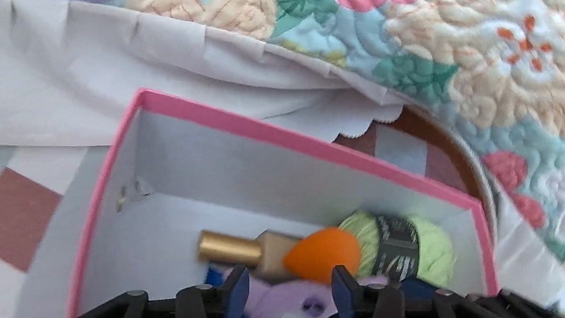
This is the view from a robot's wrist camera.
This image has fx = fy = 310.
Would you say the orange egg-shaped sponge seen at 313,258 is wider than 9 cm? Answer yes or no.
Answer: no
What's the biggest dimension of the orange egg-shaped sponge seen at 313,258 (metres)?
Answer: 0.054 m
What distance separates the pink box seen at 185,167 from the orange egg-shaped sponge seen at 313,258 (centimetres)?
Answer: 10.8 cm
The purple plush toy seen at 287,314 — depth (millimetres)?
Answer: 190 mm
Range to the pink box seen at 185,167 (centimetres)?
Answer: 20.7 cm
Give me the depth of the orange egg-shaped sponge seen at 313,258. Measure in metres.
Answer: 0.209 m
